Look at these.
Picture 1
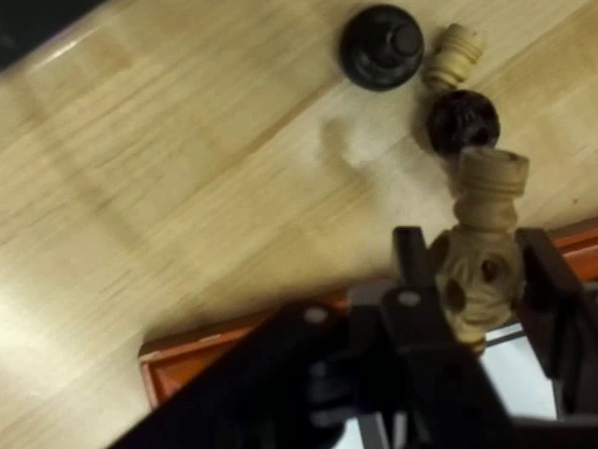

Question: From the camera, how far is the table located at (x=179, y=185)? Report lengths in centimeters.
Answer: 22.7 cm.

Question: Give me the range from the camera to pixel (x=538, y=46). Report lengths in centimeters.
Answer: 23.4 cm.

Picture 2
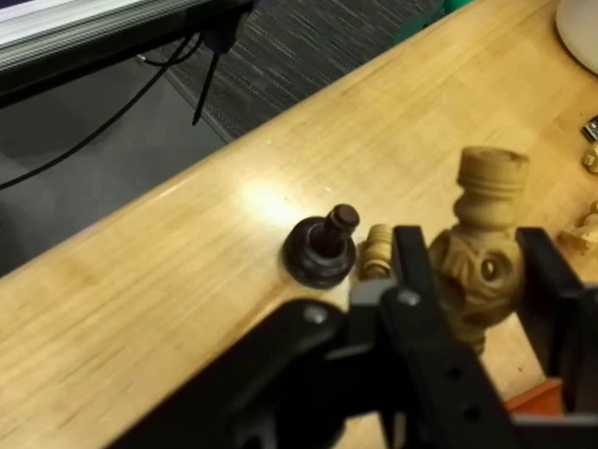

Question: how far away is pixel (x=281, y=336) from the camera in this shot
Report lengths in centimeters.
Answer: 11.4 cm.

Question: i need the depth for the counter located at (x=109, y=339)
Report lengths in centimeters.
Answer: 22.6 cm.

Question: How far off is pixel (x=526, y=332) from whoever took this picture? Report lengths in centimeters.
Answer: 15.9 cm.

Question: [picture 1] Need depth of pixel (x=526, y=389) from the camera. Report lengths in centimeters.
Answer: 23.7 cm.

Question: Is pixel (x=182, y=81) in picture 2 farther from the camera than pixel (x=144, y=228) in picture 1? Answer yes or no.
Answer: Yes.

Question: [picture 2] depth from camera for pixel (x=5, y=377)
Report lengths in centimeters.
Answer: 21.0 cm.

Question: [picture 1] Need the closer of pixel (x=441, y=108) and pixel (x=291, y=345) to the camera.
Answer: Pixel (x=291, y=345).

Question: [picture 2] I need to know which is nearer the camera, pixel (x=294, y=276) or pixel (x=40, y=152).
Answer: Pixel (x=294, y=276).

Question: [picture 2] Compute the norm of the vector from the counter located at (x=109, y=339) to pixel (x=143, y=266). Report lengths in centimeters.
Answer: 3.0 cm.

